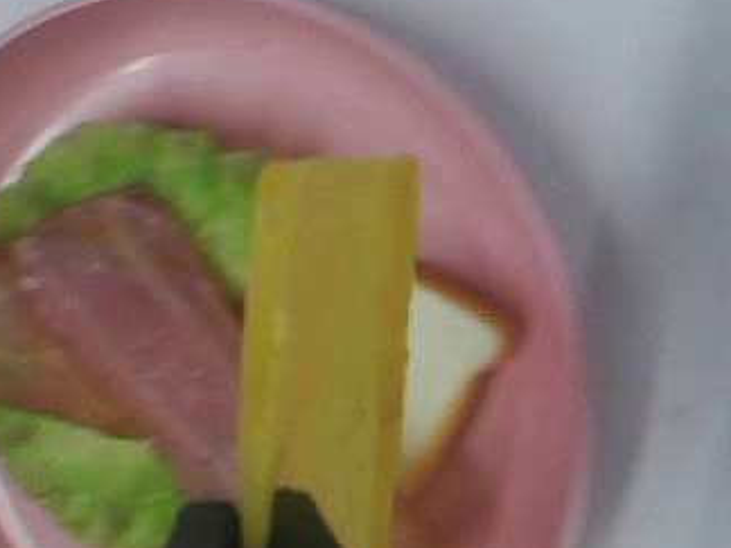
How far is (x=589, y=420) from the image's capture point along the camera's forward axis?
0.26 metres

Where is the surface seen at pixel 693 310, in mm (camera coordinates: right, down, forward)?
(76, 9, 276)

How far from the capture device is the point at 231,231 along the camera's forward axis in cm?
27.8

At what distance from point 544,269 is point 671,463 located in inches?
2.33

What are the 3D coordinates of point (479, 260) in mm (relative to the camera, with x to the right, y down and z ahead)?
(27, -3, 277)

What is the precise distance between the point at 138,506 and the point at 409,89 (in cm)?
12.5

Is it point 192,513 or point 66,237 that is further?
point 66,237

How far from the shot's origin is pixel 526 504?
271mm

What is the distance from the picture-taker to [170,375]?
276mm

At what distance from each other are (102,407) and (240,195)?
0.216 feet

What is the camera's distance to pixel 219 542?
0.341 ft

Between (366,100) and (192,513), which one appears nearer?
(192,513)

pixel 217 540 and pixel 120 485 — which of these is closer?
pixel 217 540

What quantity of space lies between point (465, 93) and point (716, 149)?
0.06 m

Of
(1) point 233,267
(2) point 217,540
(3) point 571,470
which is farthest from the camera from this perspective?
(1) point 233,267

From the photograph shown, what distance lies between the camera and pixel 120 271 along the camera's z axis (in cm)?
28.1

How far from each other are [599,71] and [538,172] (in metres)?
0.03

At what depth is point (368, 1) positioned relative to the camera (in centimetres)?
29.1

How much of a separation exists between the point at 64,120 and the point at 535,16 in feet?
0.41

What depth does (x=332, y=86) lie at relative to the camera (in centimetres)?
28.2

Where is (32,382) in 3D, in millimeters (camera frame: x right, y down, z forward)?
(-88, 29, 290)

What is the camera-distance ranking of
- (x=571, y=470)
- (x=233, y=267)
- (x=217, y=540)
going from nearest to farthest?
(x=217, y=540)
(x=571, y=470)
(x=233, y=267)

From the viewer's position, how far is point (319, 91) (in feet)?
0.93
